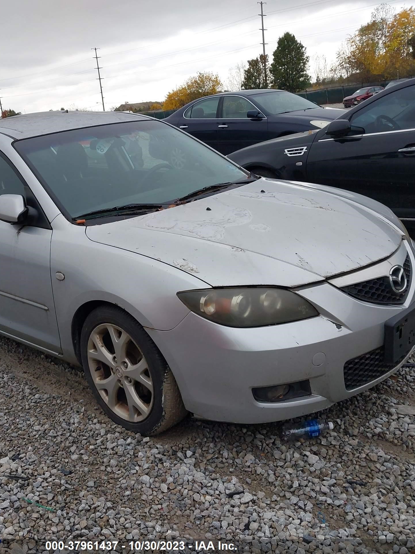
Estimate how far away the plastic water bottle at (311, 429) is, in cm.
291.0
